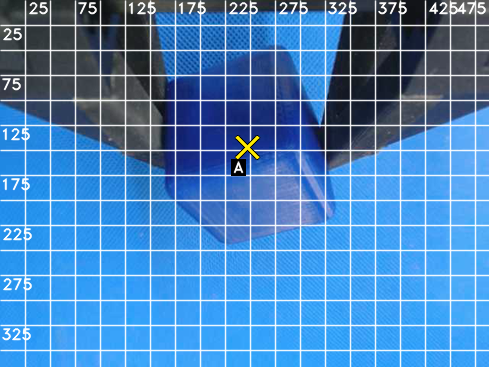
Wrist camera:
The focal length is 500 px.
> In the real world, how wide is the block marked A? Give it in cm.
3.9
